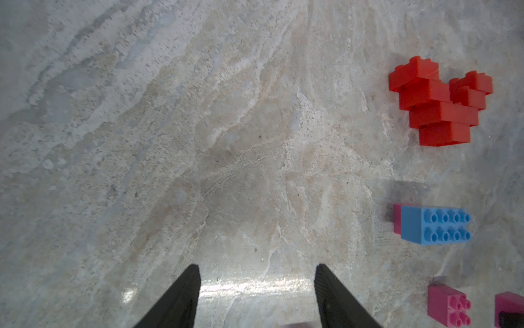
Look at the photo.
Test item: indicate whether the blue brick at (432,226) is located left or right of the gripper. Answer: Right, judging by the image.
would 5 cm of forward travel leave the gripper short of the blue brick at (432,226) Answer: Yes.
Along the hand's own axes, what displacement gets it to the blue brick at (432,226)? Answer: Shift 16.5 cm right, 3.7 cm down and 6.9 cm forward.
